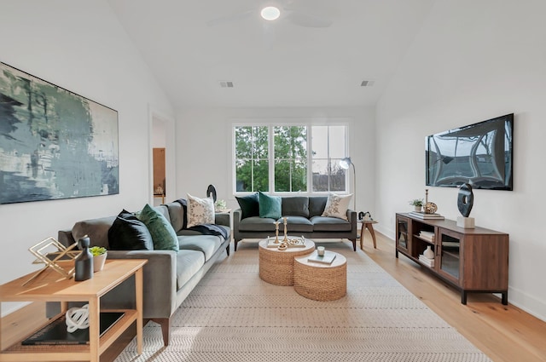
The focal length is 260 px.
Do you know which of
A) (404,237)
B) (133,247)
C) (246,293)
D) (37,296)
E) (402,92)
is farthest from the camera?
(402,92)

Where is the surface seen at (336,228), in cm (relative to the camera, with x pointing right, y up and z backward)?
(99, -75, -406)

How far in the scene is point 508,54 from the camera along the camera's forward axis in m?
2.40

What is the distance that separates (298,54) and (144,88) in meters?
2.58

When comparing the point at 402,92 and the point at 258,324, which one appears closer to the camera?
the point at 258,324

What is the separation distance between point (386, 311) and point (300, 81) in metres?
3.90

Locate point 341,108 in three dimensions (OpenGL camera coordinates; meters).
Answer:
(1.47, 1.55, -5.55)

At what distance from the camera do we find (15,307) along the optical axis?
225cm

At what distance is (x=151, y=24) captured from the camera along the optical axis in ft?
11.9

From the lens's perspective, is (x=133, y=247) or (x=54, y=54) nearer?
(x=133, y=247)

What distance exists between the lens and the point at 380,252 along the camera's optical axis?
3.95m

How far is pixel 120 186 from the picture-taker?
3.71 meters

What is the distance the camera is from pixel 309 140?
5.61 meters

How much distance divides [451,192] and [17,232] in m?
4.52

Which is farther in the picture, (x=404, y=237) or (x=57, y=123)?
(x=404, y=237)

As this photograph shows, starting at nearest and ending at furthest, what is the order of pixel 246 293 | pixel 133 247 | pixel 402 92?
pixel 133 247 < pixel 246 293 < pixel 402 92

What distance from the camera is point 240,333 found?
1.92 metres

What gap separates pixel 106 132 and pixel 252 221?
2358mm

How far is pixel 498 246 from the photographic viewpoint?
7.68 feet

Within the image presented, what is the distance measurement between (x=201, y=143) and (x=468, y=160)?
182 inches

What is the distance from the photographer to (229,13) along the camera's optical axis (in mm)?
3461

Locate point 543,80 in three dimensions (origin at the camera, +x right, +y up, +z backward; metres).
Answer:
(2.18, 0.81, -2.11)

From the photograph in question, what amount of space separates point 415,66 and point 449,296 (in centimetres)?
321
